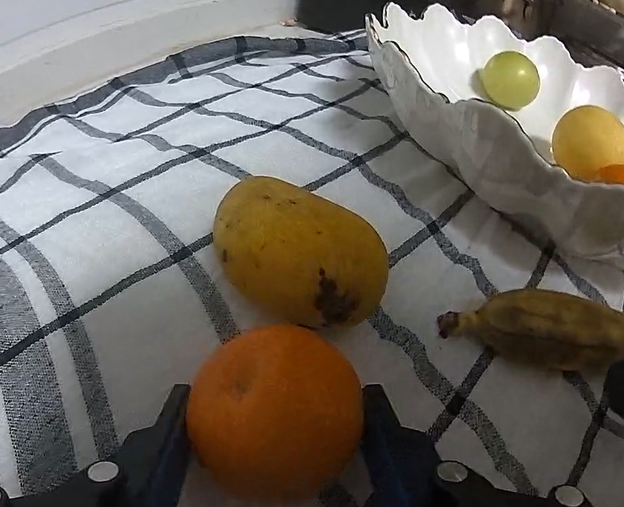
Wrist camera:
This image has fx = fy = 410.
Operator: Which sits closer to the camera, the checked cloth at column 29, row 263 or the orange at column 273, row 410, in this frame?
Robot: the orange
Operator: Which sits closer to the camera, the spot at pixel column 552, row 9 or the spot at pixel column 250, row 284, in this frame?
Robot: the spot at pixel column 250, row 284
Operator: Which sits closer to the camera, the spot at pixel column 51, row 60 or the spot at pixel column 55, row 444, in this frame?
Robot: the spot at pixel column 55, row 444
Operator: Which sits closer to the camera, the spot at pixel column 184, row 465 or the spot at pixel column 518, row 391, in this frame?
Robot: the spot at pixel column 184, row 465
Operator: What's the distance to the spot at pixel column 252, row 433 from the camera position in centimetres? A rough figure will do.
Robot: 8 cm
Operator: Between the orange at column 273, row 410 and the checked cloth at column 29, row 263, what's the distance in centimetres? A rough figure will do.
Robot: 14 cm
